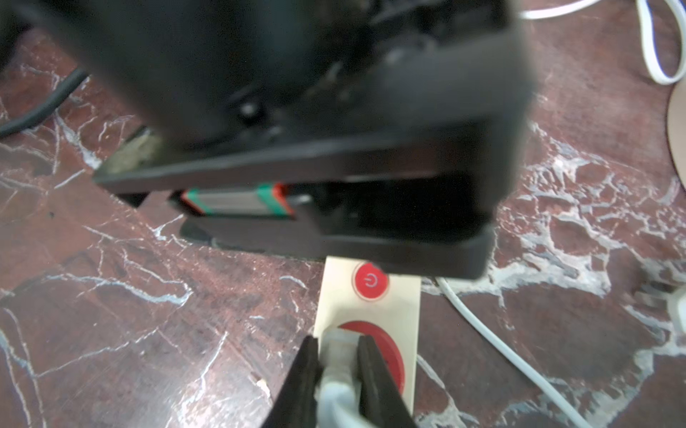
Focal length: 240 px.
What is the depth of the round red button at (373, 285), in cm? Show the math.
Actual size: about 1.7 cm
Edge pixels: (355, 271), (384, 293)
Size in pixels = sqrt((384 - 355)^2 + (293 - 271)^2) = 36 px
Depth = focal length * actual size / size in pixels = 240 * 1.7 / 36 = 11.3 cm
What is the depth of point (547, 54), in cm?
18.6
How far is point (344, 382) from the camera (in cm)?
7.2
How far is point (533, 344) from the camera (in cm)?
13.2
